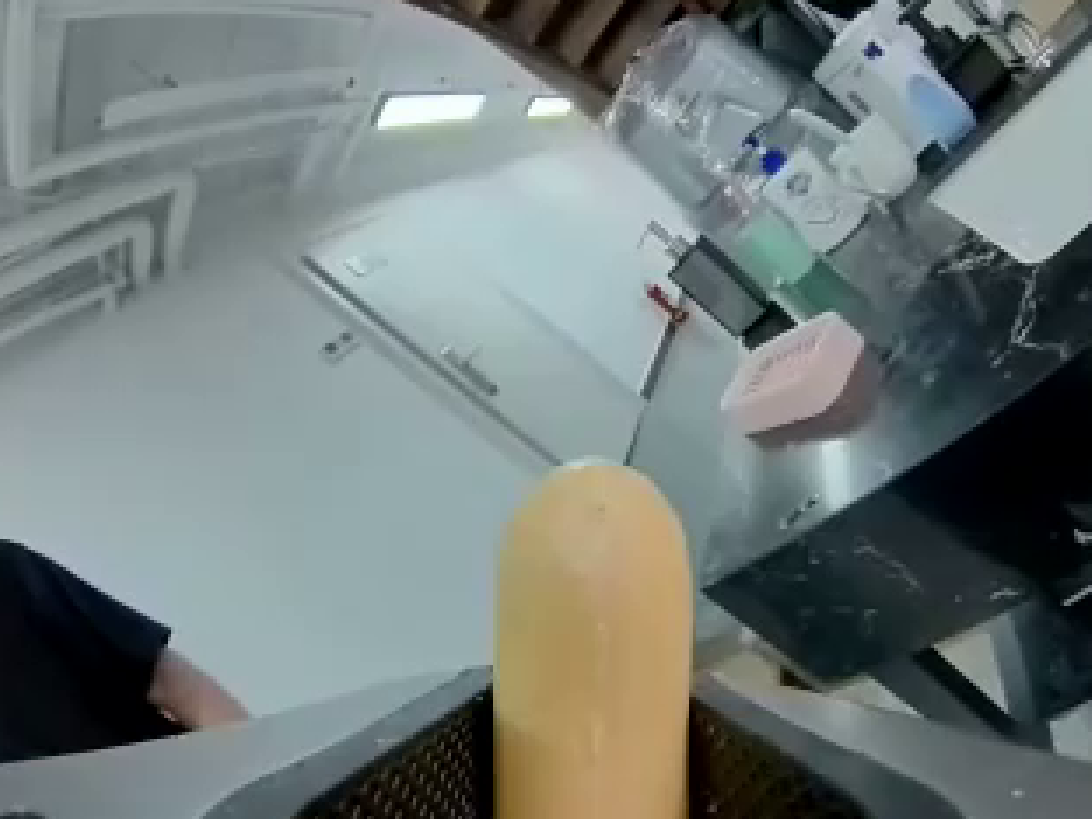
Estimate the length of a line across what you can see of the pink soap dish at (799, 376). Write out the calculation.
Actual size ≈ 12.6 cm
Edge pixels: (730, 417), (862, 338)
Apparent size = √((862 - 730)² + (417 - 338)²) = 154 px
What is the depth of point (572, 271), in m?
3.767
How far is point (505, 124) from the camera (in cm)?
465.9
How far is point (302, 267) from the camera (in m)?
2.294
